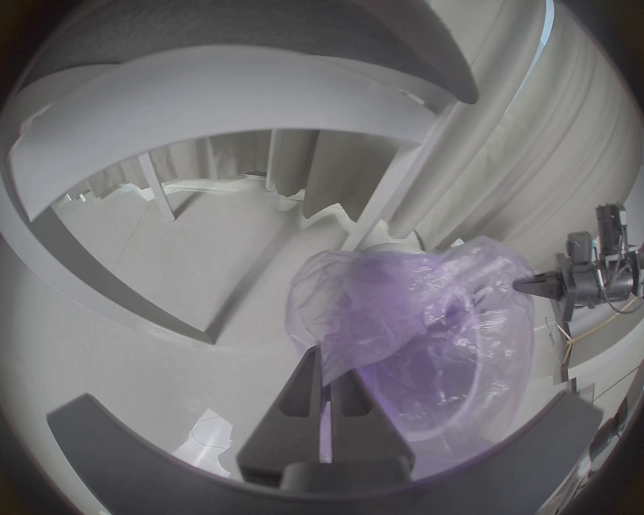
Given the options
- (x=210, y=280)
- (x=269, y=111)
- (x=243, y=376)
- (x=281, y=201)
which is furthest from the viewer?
(x=281, y=201)

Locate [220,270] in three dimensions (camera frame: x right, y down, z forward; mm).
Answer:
(-238, 29, 374)

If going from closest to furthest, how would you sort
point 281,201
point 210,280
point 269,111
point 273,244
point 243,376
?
1. point 269,111
2. point 243,376
3. point 210,280
4. point 273,244
5. point 281,201

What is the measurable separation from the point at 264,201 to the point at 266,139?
0.189m

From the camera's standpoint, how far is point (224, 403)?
0.235 metres

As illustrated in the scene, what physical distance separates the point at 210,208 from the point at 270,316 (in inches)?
14.48

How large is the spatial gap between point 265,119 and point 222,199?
1.691 feet

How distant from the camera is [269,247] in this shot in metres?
0.443

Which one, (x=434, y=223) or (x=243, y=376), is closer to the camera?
(x=243, y=376)

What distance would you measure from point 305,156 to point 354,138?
0.447ft

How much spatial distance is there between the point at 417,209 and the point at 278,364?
0.538 m

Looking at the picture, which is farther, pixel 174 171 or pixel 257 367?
pixel 174 171

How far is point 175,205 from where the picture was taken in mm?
424

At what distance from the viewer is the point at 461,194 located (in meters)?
0.411

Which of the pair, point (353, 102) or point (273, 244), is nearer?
point (353, 102)

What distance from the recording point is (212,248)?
15.57 inches

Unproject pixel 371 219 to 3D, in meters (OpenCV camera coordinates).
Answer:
(0.080, -0.063, 0.269)

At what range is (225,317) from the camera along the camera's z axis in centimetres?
32.5

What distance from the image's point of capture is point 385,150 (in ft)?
1.212

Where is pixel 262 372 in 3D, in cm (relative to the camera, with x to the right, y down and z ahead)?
(-11.4, 22.0, 28.8)

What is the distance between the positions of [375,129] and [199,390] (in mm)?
462

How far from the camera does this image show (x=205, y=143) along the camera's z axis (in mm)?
375

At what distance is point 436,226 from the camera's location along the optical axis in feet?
1.686
